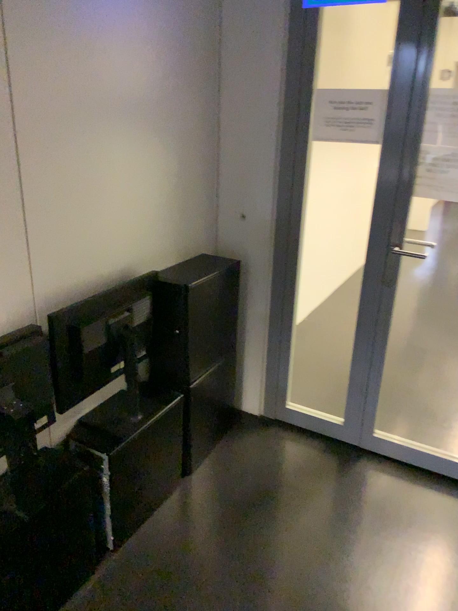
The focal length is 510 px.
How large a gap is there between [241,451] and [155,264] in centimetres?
103

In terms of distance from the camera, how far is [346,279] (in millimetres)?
4883

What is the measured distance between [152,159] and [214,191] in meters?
0.53

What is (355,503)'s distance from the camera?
2.20m

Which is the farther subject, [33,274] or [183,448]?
[183,448]

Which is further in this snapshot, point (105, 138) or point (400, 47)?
point (400, 47)

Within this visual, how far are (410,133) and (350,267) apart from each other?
2.98 m

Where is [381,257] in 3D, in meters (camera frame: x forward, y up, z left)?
(2.19, 0.18, -0.66)

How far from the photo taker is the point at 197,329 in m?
2.28

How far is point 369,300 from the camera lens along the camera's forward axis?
230 centimetres

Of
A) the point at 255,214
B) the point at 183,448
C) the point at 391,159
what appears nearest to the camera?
the point at 391,159

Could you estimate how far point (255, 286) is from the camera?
8.32 ft

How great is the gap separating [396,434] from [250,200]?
1.38 metres

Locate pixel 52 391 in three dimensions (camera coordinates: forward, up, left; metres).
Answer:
(1.62, -0.30, 0.56)

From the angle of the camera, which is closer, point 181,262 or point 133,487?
point 133,487

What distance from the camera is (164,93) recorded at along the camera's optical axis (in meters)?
1.98

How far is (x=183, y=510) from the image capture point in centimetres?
212

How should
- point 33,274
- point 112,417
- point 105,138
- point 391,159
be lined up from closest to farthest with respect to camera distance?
point 33,274
point 105,138
point 112,417
point 391,159

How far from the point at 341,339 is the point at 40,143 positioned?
2.80 meters

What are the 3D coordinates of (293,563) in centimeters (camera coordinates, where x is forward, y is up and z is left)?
(189, -98, -24)

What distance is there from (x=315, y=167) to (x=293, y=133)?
1.49 meters

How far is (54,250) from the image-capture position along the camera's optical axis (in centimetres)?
164

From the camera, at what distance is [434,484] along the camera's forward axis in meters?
2.34
